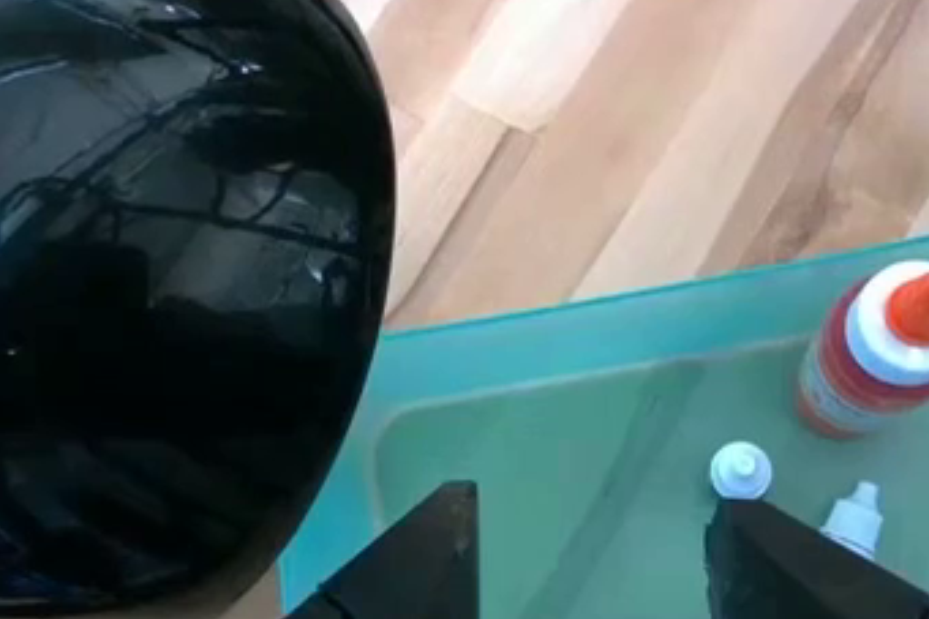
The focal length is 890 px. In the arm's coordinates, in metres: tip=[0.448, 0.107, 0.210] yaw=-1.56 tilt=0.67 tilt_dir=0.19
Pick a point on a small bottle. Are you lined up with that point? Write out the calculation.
Small bottle: pixel (886, 353)
Spot straight below the gripper: (637, 605)
Gap right in the picture: about 0.061 m
Gap up in the picture: about 0.050 m
Picture right, in the arm's axes = (cos(yaw), sin(yaw)) = (cos(-1.56), sin(-1.56)) = (0.011, -1.000)
Picture up, in the arm's axes = (-sin(yaw), cos(yaw)) = (1.000, 0.011)
Move = gap right * picture right + gap up * picture up = 0.061 * (0.011, -1.000) + 0.050 * (1.000, 0.011) = (0.051, -0.060) m
Goal = tip + move = (0.448, 0.107) + (0.051, -0.060) = (0.499, 0.047) m
Length of the move = sqrt(0.051^2 + (-0.060)^2) = 0.079 m
Lined up (within 0.02 m)? 0.079 >= 0.02, so no
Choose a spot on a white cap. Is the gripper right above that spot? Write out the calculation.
White cap: pixel (742, 473)
Spot straight below the gripper: (637, 605)
Gap right in the picture: about 0.032 m
Gap up in the picture: about 0.036 m
Picture right, in the arm's axes = (cos(yaw), sin(yaw)) = (cos(-1.56), sin(-1.56)) = (0.011, -1.000)
Picture up, in the arm's axes = (-sin(yaw), cos(yaw)) = (1.000, 0.011)
Move = gap right * picture right + gap up * picture up = 0.032 * (0.011, -1.000) + 0.036 * (1.000, 0.011) = (0.036, -0.032) m
Goal = tip + move = (0.448, 0.107) + (0.036, -0.032) = (0.484, 0.075) m
Length of the move = sqrt(0.036^2 + (-0.032)^2) = 0.048 m
Lined up (within 0.02 m)? 0.048 >= 0.02, so no
